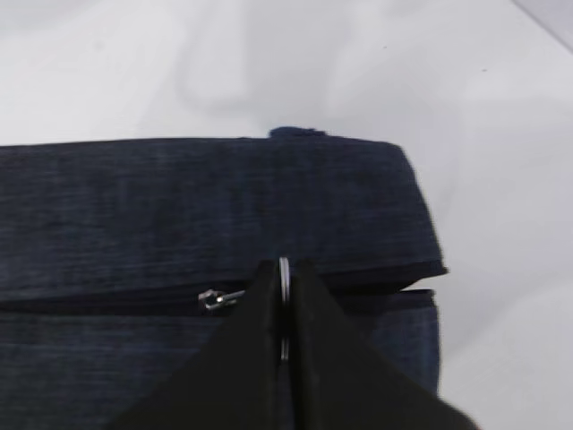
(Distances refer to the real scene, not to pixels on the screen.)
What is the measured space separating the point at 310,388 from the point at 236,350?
0.016 meters

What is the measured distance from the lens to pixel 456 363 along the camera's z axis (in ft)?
0.952

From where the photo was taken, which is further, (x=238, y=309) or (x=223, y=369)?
(x=238, y=309)

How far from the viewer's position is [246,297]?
3.75 inches

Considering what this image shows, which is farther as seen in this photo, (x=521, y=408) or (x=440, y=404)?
(x=521, y=408)

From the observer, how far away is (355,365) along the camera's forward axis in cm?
7.1

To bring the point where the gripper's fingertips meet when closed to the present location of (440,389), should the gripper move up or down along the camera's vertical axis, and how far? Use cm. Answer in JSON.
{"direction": "down", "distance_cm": 9.8}

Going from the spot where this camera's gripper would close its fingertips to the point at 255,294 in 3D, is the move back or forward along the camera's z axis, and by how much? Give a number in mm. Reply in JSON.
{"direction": "back", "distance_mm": 25}

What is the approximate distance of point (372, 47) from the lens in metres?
0.372

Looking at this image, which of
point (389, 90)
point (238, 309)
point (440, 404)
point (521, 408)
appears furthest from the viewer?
point (389, 90)

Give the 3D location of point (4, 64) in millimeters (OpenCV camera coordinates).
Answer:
(-289, -137, 451)

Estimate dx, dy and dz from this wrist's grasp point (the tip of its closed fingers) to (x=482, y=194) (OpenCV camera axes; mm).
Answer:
(141, -28, 198)

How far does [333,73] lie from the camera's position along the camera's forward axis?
1.221ft

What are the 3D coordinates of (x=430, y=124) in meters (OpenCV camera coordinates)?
(0.110, -0.057, 0.342)

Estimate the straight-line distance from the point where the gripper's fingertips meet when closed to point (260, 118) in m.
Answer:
0.269

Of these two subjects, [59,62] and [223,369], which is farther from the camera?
[59,62]

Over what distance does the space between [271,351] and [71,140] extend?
15.34 inches

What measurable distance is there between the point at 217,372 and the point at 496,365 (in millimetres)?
272

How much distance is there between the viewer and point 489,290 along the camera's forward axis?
0.299 m

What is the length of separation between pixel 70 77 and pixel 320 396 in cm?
44.8

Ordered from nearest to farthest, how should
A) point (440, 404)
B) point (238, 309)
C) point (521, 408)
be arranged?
point (440, 404) → point (238, 309) → point (521, 408)

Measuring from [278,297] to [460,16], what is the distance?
34.6cm

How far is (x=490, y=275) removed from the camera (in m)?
0.302

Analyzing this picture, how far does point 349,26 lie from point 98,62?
0.240 meters

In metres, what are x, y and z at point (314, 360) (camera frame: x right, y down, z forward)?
(0.004, 0.027, 0.073)

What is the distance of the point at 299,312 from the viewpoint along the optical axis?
91 mm

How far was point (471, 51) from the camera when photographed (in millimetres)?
354
